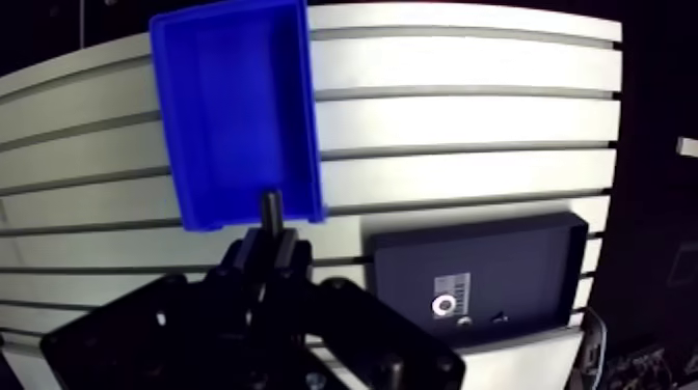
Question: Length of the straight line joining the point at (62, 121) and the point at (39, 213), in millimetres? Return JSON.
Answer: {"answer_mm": 111}

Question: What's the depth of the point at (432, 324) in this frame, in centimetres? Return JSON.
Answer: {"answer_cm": 38.8}

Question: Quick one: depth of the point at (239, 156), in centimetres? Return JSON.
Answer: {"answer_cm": 32.3}

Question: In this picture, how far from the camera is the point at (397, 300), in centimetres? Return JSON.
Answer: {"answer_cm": 37.5}

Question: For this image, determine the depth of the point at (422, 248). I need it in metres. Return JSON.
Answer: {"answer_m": 0.355}

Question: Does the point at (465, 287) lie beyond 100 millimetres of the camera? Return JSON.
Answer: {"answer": true}

